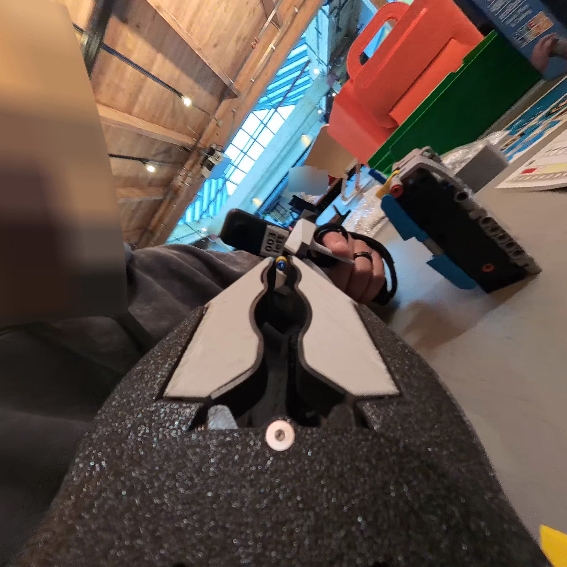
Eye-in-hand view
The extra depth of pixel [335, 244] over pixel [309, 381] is 124 mm.
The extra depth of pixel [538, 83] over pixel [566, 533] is 295 mm.
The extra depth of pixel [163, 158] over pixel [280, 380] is 4217 mm.
